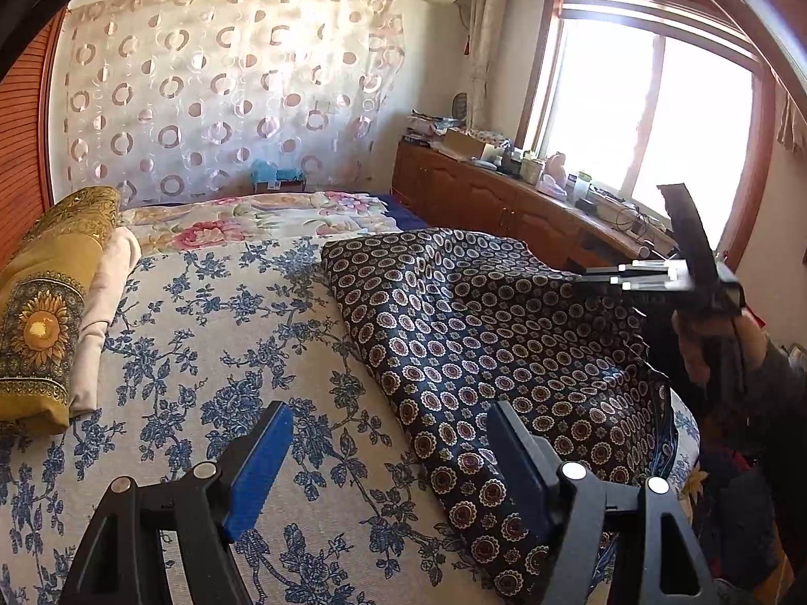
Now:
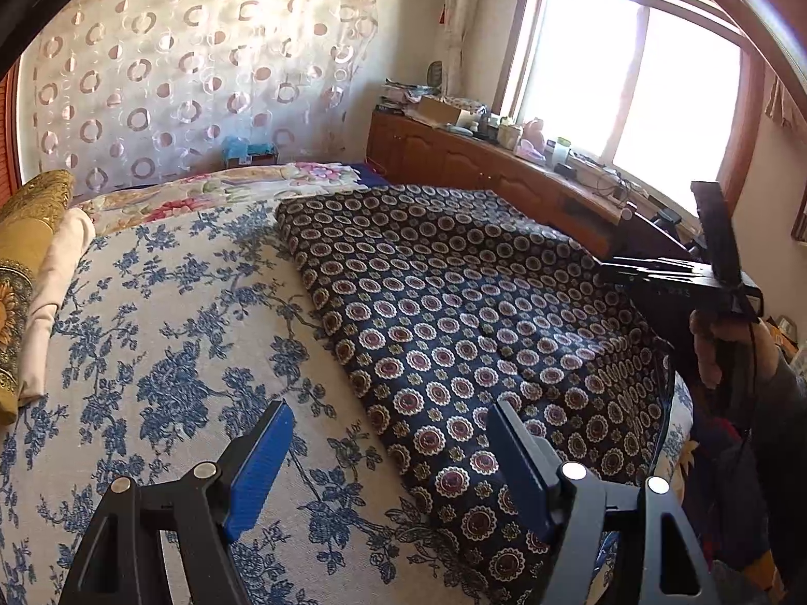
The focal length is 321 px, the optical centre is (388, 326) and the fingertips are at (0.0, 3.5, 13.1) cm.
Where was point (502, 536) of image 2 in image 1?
[532, 543]
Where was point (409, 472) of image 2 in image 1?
[456, 489]
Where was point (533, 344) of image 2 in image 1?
[545, 381]
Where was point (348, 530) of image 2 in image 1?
[403, 540]
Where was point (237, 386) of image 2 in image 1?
[301, 415]
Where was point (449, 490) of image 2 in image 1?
[491, 500]
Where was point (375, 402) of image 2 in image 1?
[423, 429]
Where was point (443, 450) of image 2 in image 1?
[481, 470]
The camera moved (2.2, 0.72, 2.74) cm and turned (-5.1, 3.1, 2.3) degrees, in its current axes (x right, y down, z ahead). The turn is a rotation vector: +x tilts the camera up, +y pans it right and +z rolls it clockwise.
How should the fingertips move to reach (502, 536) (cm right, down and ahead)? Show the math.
In image 1: (532, 543)
Lens distortion: too large to triangulate
Depth ≈ 11.1 cm
Right of the camera ≈ 4.9 cm
Down from the camera ≈ 9.2 cm
Offset = (right, down, depth) - fingertips = (4.9, 9.2, 11.1) - (0.0, 3.5, 13.1) = (4.9, 5.7, -2.0) cm
Between the fingers? no
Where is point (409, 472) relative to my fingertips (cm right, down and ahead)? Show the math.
In image 1: (456, 489)
Lens distortion: too large to triangulate
Depth ≈ 14.0 cm
Right of the camera ≈ 1.0 cm
Down from the camera ≈ 6.9 cm
Offset = (right, down, depth) - fingertips = (1.0, 6.9, 14.0) - (0.0, 3.5, 13.1) = (1.0, 3.4, 0.9) cm
Between the fingers? no
